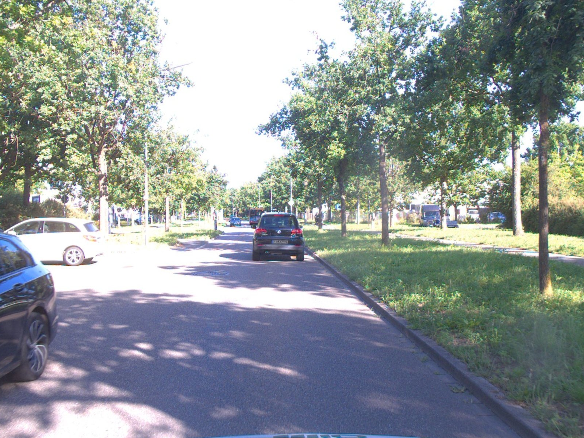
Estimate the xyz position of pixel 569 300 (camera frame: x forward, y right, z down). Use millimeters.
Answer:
(8752, 4110, 1143)

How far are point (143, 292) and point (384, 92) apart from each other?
39.6 ft

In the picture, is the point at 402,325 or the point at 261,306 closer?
the point at 402,325

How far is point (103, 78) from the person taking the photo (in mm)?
24841

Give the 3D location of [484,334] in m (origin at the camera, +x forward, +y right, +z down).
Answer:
(6.80, 2.22, 1.27)

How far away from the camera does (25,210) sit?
38941mm

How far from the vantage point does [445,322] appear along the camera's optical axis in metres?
7.57

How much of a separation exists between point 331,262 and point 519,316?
439 inches

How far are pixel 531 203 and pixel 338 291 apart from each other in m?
35.0

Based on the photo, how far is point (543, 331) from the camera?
652 cm

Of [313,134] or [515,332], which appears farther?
[313,134]

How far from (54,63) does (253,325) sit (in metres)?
8.80

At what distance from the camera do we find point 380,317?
9304 millimetres

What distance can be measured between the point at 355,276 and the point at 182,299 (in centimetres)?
440

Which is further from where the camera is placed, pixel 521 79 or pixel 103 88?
pixel 103 88

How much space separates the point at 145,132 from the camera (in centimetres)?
2686

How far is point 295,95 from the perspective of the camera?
31.4 m

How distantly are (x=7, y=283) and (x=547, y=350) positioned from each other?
5203 mm

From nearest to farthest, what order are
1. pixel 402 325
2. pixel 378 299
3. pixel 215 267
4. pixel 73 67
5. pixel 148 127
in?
pixel 402 325, pixel 378 299, pixel 73 67, pixel 215 267, pixel 148 127

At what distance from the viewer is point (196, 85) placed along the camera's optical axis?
90.3 ft

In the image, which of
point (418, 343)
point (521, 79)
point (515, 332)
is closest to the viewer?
point (515, 332)

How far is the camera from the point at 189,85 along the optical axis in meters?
27.2

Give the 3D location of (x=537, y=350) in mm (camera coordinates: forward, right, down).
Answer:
(6023, 2498, 1277)
